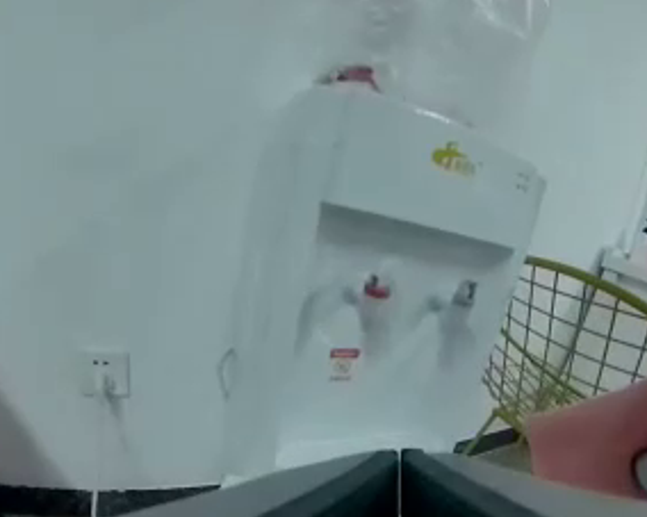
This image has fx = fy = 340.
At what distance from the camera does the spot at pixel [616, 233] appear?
roughly 93.6 cm
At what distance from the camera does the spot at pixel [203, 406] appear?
roughly 59.8 cm
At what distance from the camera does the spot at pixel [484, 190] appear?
roughly 33.3 cm
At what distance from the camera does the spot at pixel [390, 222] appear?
roughly 34.1 cm
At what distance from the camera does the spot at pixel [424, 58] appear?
roughly 36.3 cm
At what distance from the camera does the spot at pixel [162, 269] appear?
roughly 51.6 cm
